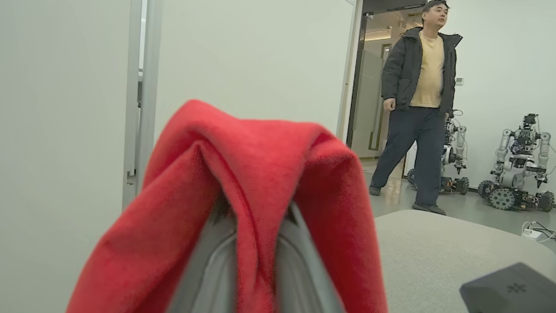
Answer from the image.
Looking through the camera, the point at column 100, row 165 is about 76.0 cm away.
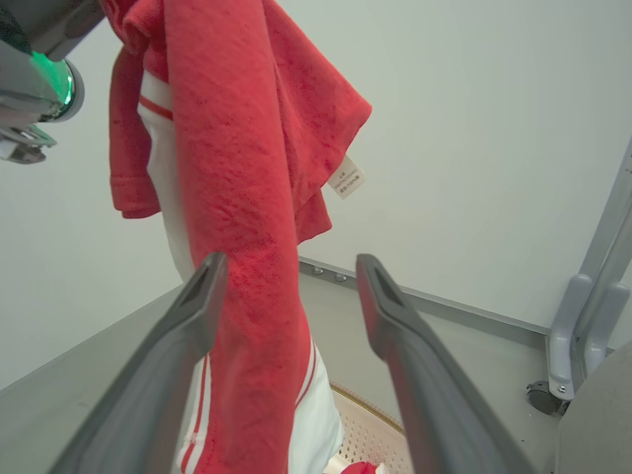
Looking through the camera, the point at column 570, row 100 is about 65.7 cm away.
